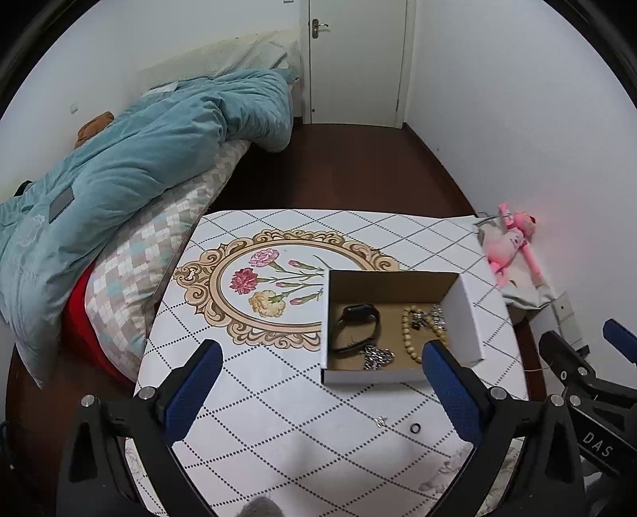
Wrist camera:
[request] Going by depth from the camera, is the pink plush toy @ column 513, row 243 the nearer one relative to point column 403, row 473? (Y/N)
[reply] N
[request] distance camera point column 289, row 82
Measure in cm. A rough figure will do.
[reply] Approximately 133 centimetres
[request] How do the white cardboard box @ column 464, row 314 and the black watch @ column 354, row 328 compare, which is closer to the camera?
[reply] The white cardboard box
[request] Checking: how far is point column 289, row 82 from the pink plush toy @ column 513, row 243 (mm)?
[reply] Approximately 1651 millimetres
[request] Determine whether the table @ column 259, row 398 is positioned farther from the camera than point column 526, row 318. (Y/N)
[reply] N
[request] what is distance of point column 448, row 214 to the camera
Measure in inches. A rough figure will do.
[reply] Approximately 46 inches
